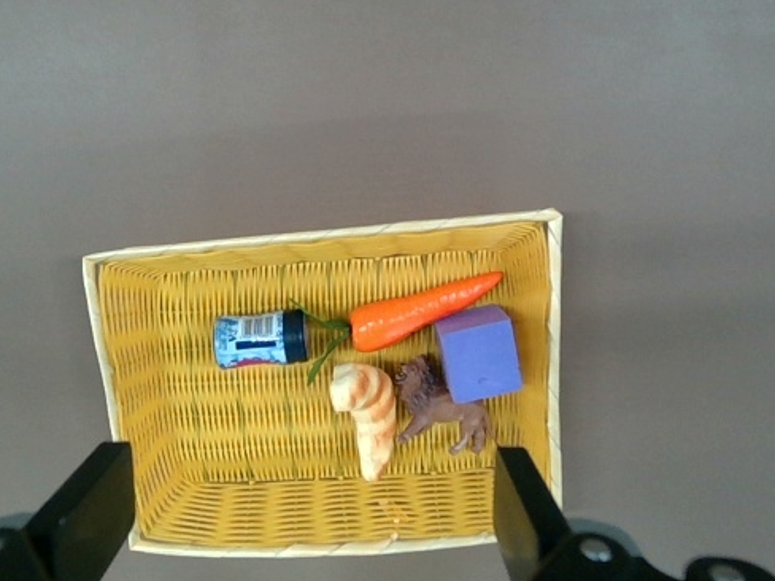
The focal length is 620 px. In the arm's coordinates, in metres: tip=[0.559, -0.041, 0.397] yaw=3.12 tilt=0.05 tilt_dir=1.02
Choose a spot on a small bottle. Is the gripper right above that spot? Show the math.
Small bottle: pixel (270, 337)
Spot straight below the gripper: (354, 243)
Error right in the picture ≈ -0.072 m
Error up in the picture ≈ -0.083 m
Picture right, in the arm's axes = (cos(yaw), sin(yaw)) = (cos(3.12), sin(3.12)) = (-1.000, 0.022)
Picture up, in the arm's axes = (-sin(yaw), cos(yaw)) = (-0.022, -1.000)
Move = error right * picture right + error up * picture up = -0.072 * (-1.000, 0.022) + (-0.083) * (-0.022, -1.000) = (0.074, 0.081) m
Target = tip + move = (0.559, -0.041) + (0.074, 0.081) = (0.633, 0.040) m
Length of the move = sqrt(0.074^2 + 0.081^2) = 0.110 m
Lined up (within 0.02 m)? 0.110 >= 0.02, so no
